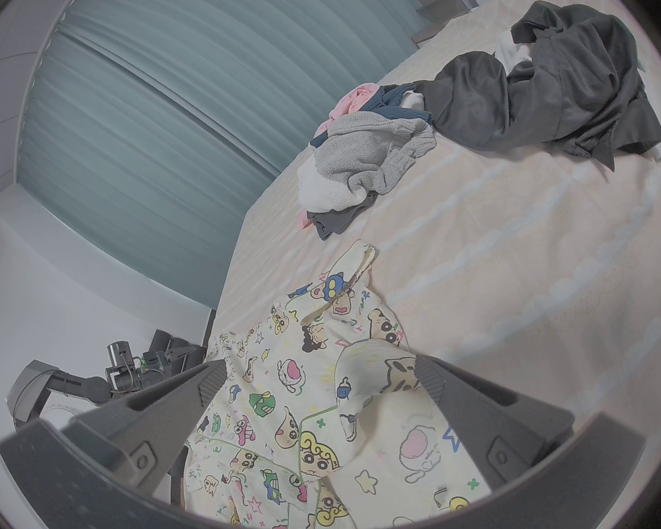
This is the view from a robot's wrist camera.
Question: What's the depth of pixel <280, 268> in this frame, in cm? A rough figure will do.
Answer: 44cm or so.

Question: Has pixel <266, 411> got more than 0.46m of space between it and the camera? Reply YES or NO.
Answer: NO

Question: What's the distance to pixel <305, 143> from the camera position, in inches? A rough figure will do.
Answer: The depth is 47in.

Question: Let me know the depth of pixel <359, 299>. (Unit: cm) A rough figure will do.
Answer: The depth is 22cm.

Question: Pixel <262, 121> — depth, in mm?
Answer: Somewhere near 1051mm.

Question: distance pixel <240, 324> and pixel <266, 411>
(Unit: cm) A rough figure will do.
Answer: Somewhere around 27cm.

